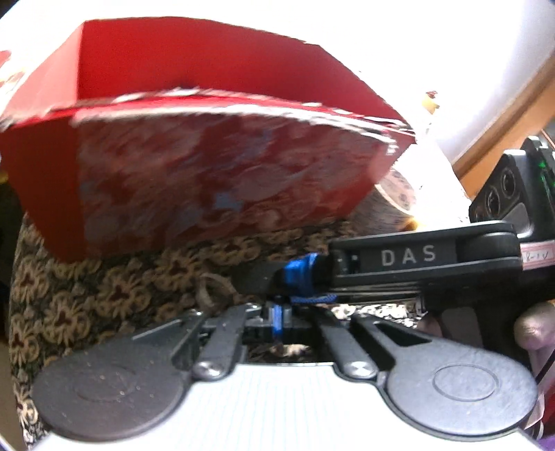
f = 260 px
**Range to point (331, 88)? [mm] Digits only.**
241

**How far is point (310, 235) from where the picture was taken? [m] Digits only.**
0.237

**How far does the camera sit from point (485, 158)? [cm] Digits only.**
123.8

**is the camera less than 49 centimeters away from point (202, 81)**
Yes

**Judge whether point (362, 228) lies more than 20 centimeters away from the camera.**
Yes

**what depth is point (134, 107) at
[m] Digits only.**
0.079

